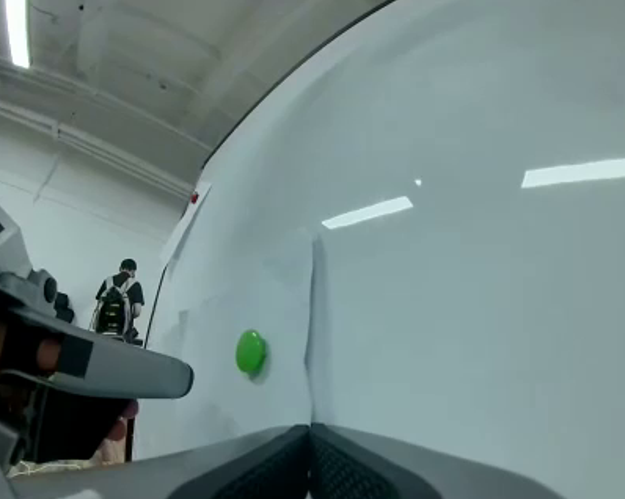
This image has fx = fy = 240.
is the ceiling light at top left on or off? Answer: The ceiling light is on.
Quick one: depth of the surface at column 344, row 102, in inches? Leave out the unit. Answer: 8.0
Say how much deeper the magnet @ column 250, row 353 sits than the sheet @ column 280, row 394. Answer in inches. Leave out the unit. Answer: 0.8
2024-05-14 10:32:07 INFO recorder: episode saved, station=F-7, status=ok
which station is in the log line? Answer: The station is F-7.
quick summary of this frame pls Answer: A gripper is close to a glossy white board with paper and a round green magnet on it, and a person wearing a backpack stands in the background.
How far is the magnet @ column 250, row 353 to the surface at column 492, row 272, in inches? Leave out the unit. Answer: 5.5
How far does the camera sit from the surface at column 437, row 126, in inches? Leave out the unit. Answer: 4.8
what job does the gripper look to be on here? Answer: It looks like it's working with a green magnet and paper on a whiteboard.
